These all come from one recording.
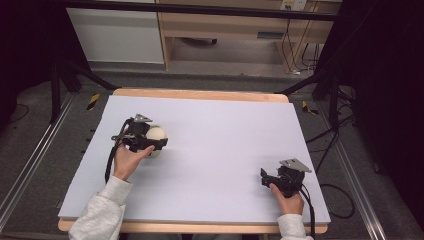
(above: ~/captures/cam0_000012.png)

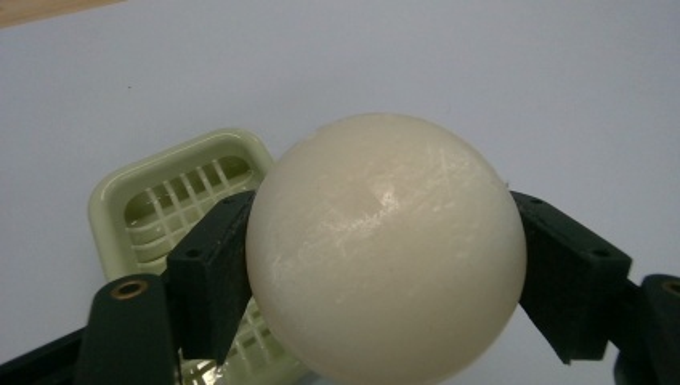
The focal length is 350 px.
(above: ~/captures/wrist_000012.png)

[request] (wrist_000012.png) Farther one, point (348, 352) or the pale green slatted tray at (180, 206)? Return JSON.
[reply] {"answer": "pale green slatted tray at (180, 206)"}
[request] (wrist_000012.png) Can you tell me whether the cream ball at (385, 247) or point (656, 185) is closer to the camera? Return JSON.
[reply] {"answer": "cream ball at (385, 247)"}
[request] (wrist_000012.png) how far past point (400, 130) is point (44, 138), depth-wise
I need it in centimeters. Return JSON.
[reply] {"answer_cm": 12.7}
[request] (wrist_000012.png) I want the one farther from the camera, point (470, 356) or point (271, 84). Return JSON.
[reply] {"answer": "point (271, 84)"}
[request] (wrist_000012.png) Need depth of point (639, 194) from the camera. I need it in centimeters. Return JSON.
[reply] {"answer_cm": 21.6}
